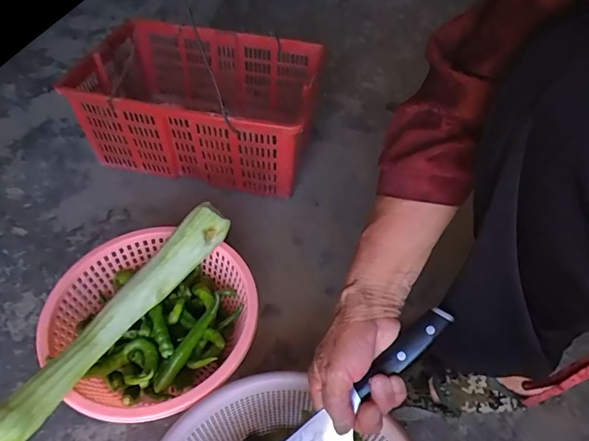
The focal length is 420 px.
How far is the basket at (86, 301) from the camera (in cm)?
52.5
